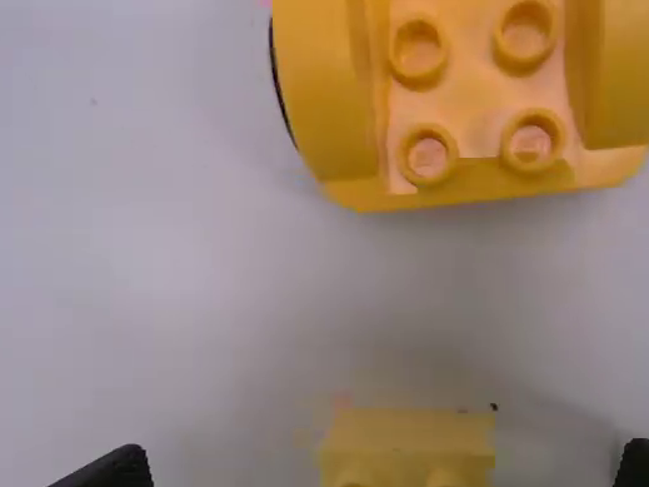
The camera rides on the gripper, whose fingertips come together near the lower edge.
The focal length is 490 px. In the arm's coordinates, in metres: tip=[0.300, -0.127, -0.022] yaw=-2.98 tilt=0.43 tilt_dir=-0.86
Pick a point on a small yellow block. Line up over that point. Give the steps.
Small yellow block: at (404, 482)
Going straight down, the gripper lands at: (385, 470)
Error right in the image: about 0.005 m
Error up in the image: about 0.002 m
Image right, in the arm's axes = (cos(yaw), sin(yaw)) = (cos(-2.98), sin(-2.98)) = (-0.987, -0.161)
Image up, in the arm's axes = (-sin(yaw), cos(yaw)) = (0.161, -0.987)
Move = error right * image right + error up * image up = 0.005 * (-0.987, -0.161) + 0.002 * (0.161, -0.987) = (-0.005, -0.003) m
New position = tip + move = (0.300, -0.127) + (-0.005, -0.003) = (0.295, -0.130) m
Distance to move = sqrt((-0.005)^2 + (-0.003)^2) = 0.006 m
Lined up to begin with (within 0.02 m)? 0.006 < 0.02, so yes
